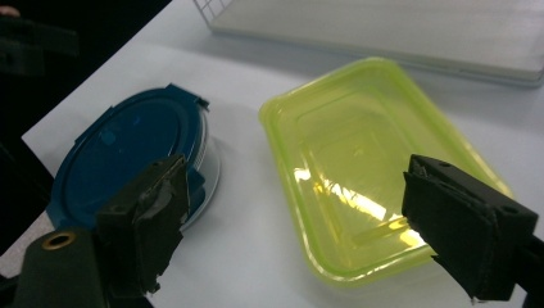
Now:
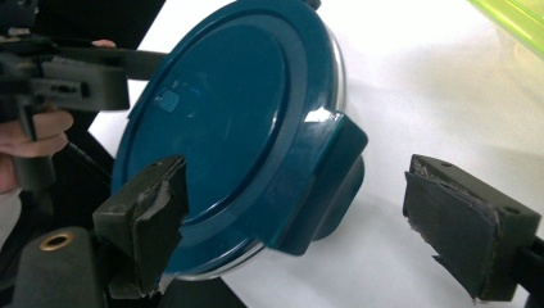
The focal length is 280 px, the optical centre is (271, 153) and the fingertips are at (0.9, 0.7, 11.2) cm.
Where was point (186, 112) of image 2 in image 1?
[118, 147]
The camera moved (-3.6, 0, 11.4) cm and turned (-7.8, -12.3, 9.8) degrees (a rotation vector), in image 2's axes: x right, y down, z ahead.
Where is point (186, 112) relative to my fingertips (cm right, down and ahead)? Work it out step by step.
Same point in image 1: (118, 147)
Lens distortion: small
Without the rotation = (118, 147) rotated by (7.8, 12.3, -9.8) degrees = (186, 130)
Parallax in y = 130 - 112 = 18 px
Pixels from centre = 130 - 153 = -23 px
Depth = (focal length · move down - pixels from centre · move ahead) / parallax = (280 · 0 - (-23) · 11.4) / 18 = (0 - (-262.2)) / 18 = 262.2 / 18 = 14.6 cm
Right of the camera = (x - centre x) · depth / focal length = (186 - 271) · 14.6 / 280 = -4.4 cm
Down from the camera = (y - centre y) · depth / focal length = (112 - 153) · 14.6 / 280 = -2.1 cm
From the fingertips = (right, down, depth) - fingertips = (-4.4, -2.1, 14.6) - (0.9, 0.7, 11.2) = (-5.3, -2.8, 3.4) cm
Is that point where the fingertips would close? no
